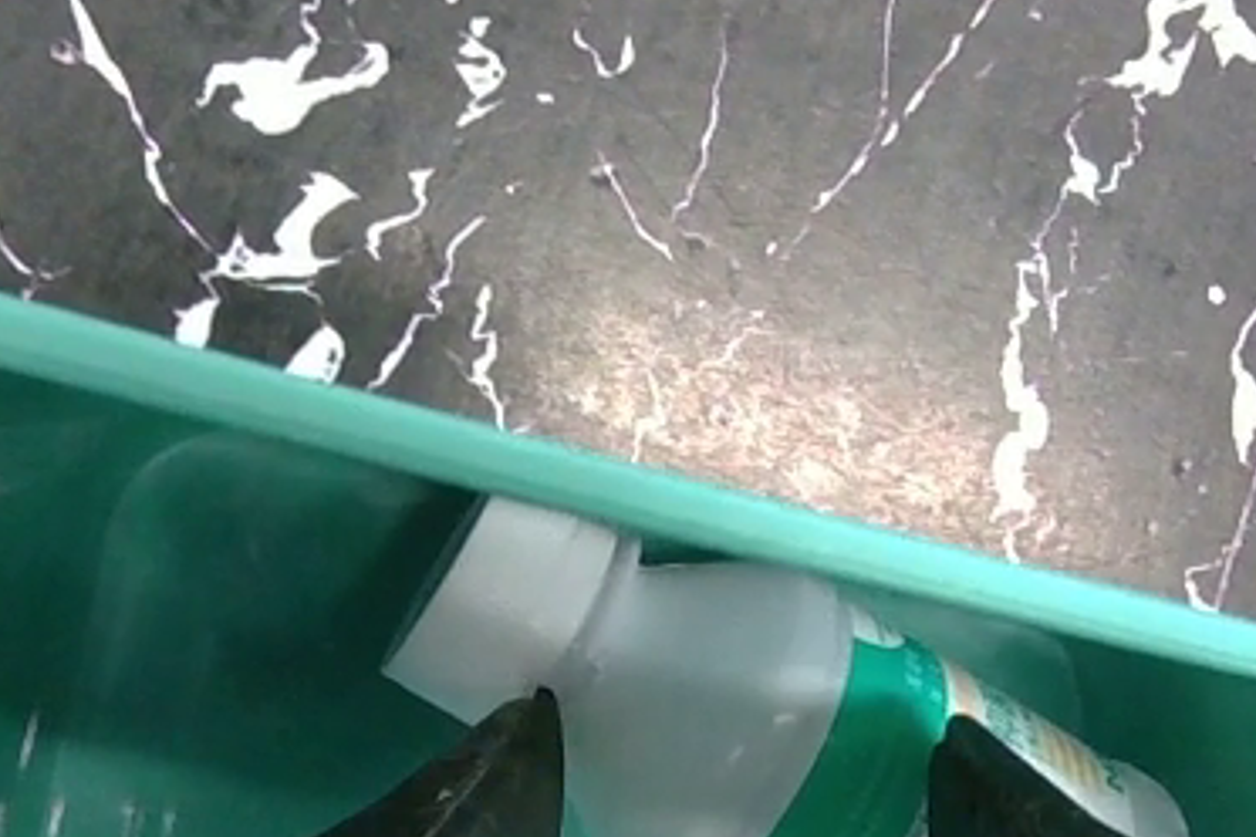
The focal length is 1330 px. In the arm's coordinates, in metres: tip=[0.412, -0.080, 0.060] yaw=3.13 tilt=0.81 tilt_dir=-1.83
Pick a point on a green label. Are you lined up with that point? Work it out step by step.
Green label: pixel (842, 831)
Where the gripper would land if lowered straight down: (739, 747)
Error right in the image: about 0.008 m
Error up in the image: about -0.008 m
Image right, in the arm's axes = (cos(yaw), sin(yaw)) = (cos(3.13), sin(3.13)) = (-1.000, 0.012)
Image up, in the arm's axes = (-sin(yaw), cos(yaw)) = (-0.012, -1.000)
Move = error right * image right + error up * image up = 0.008 * (-1.000, 0.012) + (-0.008) * (-0.012, -1.000) = (-0.008, 0.008) m
New position = tip + move = (0.412, -0.080) + (-0.008, 0.008) = (0.404, -0.072) m
Length of the move = sqrt((-0.008)^2 + 0.008^2) = 0.011 m
Lined up (within 0.02 m)? 0.011 < 0.02, so yes
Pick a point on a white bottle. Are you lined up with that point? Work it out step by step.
White bottle: pixel (754, 723)
Where the gripper would land if lowered straight down: (739, 747)
Error right in the image: about -0.001 m
Error up in the image: about 0.004 m
Image right, in the arm's axes = (cos(yaw), sin(yaw)) = (cos(3.13), sin(3.13)) = (-1.000, 0.012)
Image up, in the arm's axes = (-sin(yaw), cos(yaw)) = (-0.012, -1.000)
Move = error right * image right + error up * image up = -0.001 * (-1.000, 0.012) + 0.004 * (-0.012, -1.000) = (0.001, -0.004) m
New position = tip + move = (0.412, -0.080) + (0.001, -0.004) = (0.413, -0.084) m
Length of the move = sqrt(0.001^2 + (-0.004)^2) = 0.004 m
Lined up (within 0.02 m)? 0.004 < 0.02, so yes
